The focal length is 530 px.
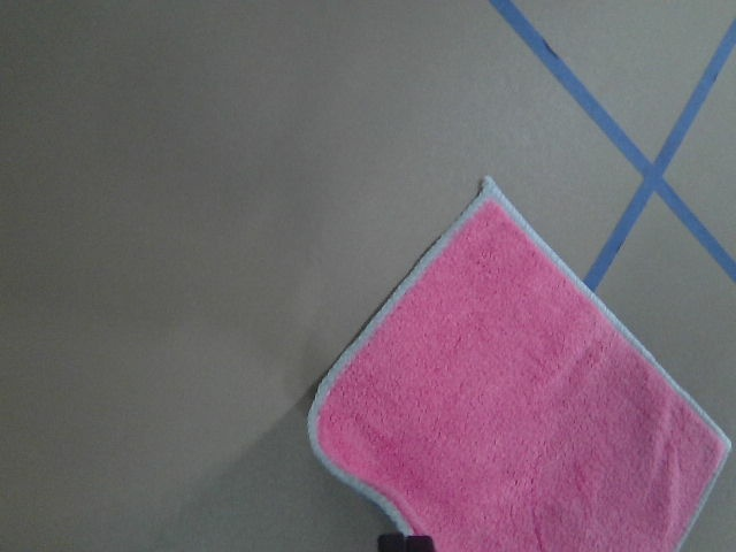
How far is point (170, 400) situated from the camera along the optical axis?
0.729 ft

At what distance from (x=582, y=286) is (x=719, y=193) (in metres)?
0.122

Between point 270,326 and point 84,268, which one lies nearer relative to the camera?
point 84,268

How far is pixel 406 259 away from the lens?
258 millimetres

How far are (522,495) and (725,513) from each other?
6.36 inches

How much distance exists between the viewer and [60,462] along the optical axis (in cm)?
20.8

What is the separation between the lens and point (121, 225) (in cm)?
21.5

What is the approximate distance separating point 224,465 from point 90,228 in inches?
4.44

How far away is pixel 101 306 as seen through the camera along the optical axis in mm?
213

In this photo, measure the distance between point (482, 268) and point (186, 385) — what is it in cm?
15.1

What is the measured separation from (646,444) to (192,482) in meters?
0.254

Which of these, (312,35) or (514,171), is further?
(514,171)

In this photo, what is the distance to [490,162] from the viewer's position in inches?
10.76

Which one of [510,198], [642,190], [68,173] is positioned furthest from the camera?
[642,190]

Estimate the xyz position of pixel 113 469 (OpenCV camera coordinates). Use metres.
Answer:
(-0.103, 0.077, 0.215)

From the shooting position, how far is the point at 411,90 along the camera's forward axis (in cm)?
25.8

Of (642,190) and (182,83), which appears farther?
(642,190)

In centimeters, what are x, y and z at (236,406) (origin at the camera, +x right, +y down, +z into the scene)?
(-5.7, 5.6, 23.1)

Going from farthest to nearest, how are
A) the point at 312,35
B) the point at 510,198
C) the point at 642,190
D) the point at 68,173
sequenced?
1. the point at 642,190
2. the point at 510,198
3. the point at 312,35
4. the point at 68,173

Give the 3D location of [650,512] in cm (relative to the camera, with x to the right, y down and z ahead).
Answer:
(16.7, 13.9, 31.5)

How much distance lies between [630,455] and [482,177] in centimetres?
18.4

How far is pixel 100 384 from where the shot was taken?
0.699 ft

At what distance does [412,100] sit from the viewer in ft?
0.846
